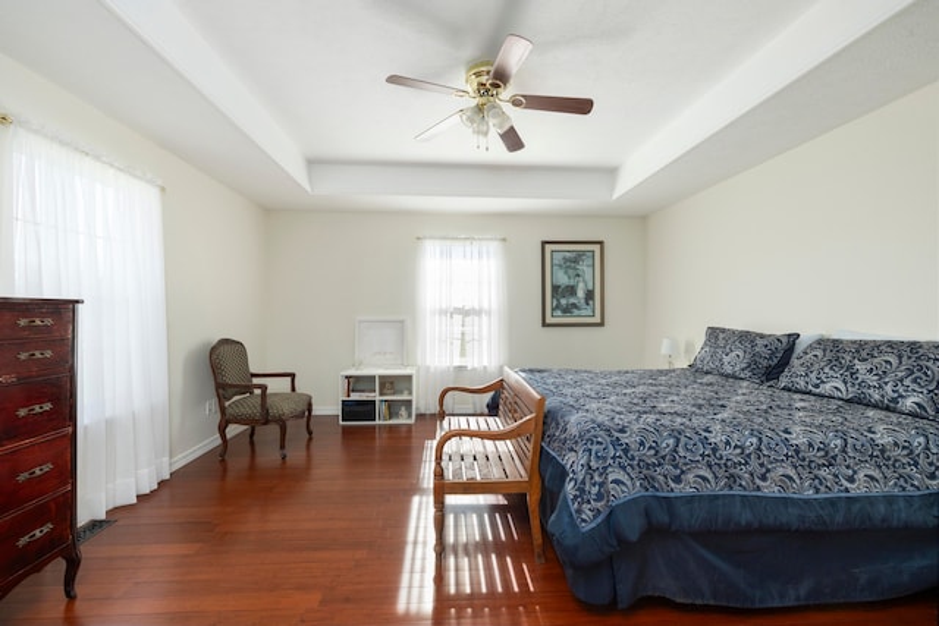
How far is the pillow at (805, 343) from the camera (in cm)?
288.9
